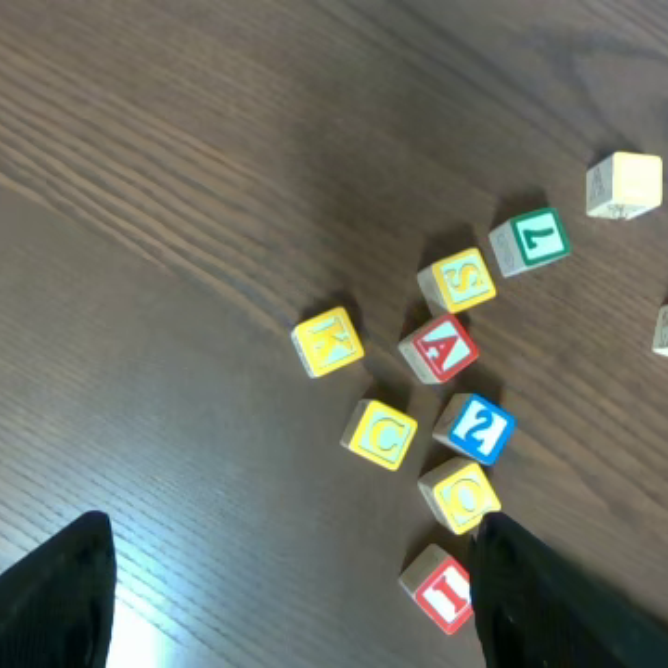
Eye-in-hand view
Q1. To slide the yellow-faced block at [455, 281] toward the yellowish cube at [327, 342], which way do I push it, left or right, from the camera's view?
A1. Left.

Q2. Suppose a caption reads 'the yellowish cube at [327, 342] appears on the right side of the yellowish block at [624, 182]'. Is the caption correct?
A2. No.

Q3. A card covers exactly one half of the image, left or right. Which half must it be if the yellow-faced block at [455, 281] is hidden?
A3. Right.

